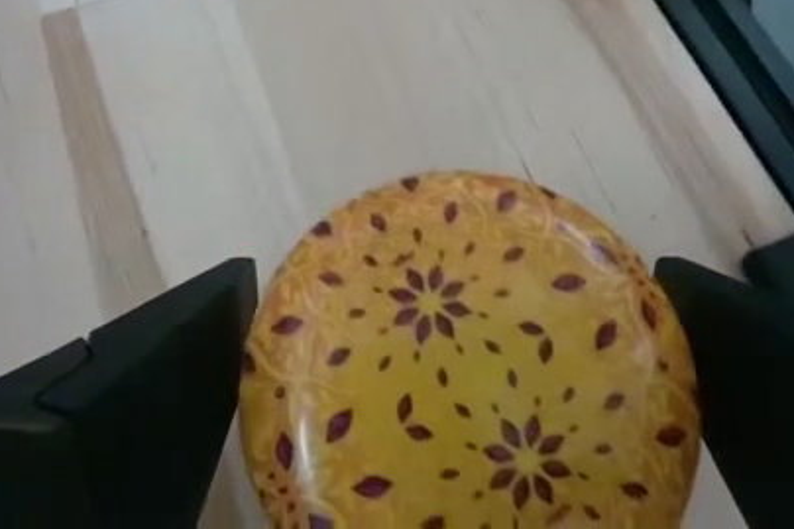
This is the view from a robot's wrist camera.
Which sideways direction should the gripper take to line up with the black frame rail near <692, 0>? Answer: Right.
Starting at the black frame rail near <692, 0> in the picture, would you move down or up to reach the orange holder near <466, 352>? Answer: Down.
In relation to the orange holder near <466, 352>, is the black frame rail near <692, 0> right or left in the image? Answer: Right.
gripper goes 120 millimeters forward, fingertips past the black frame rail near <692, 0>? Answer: Yes.
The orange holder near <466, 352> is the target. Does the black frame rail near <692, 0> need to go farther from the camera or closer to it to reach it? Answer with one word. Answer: Closer.
